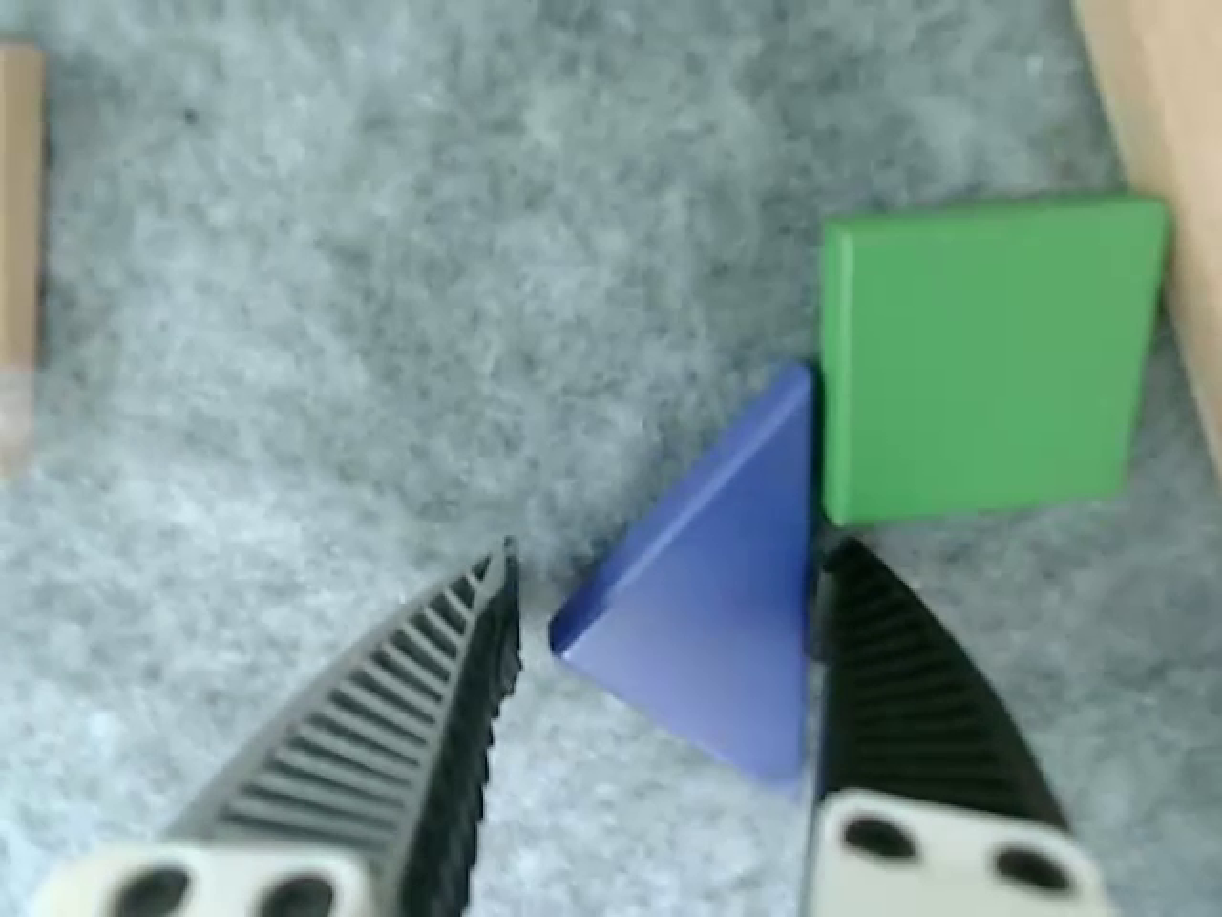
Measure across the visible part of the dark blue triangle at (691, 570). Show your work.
True size ≈ 2.9 cm
Edge pixels: (598, 567), (810, 574)
Size in the image = √((810 − 598)² + (574 − 567)²) = 212 px
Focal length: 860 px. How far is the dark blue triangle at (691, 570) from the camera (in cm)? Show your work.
Distance from the camera = focal length × true size / size in the image = 860 × 2.9 / 212 = 11.8 cm
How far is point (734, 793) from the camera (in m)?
0.14
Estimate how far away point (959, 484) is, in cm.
10.7
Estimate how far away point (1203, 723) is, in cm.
13.2
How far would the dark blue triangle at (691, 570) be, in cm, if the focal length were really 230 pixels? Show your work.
Distance from the camera = focal length × true size / size in the image = 230 × 2.9 / 212 = 3.1 cm
